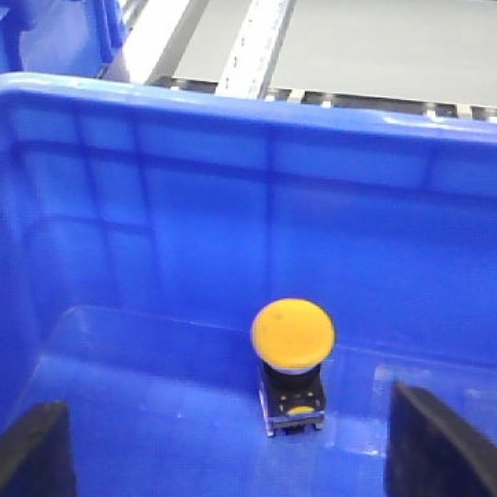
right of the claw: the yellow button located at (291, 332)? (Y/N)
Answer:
Y
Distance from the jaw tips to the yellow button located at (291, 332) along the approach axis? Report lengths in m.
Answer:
Approx. 0.172 m
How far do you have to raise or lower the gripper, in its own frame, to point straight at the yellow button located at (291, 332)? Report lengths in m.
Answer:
Down: 0.066 m
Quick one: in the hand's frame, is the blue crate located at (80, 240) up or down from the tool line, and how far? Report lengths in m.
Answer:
Down: 0.047 m
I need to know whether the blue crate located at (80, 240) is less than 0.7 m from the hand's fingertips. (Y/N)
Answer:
Y
